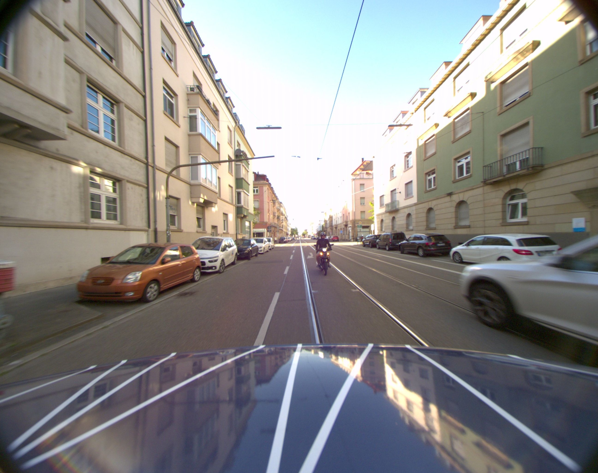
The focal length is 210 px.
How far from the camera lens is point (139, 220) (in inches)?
390

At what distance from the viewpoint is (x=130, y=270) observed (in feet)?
18.1

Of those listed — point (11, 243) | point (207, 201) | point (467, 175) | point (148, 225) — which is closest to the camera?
point (11, 243)

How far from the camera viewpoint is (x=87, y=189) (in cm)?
738

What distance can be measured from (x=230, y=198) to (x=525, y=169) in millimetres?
24379

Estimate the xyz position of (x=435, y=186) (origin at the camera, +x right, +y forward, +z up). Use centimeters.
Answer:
(1410, 2192, 545)

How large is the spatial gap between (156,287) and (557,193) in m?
17.2

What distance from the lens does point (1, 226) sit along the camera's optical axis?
5.27 metres

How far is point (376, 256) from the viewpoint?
16.7 metres

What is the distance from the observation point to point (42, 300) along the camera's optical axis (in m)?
5.63

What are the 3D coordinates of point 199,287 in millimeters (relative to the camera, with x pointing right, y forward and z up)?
(-3695, 7694, -1789)

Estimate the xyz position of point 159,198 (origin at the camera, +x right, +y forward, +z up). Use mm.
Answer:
(-7585, 11288, 2157)

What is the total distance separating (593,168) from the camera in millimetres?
8801

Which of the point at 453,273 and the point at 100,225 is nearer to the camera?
the point at 100,225

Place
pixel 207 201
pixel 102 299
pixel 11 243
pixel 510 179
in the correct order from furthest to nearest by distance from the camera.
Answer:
pixel 207 201 > pixel 510 179 > pixel 11 243 > pixel 102 299

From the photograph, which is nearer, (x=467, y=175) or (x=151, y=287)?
(x=151, y=287)

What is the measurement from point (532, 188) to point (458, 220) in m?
5.68

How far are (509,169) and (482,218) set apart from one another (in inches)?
127

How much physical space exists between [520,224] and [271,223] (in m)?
47.0

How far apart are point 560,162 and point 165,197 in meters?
20.1

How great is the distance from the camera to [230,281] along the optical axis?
336 inches

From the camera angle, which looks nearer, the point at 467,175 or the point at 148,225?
the point at 148,225

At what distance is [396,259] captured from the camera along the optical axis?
14674 millimetres
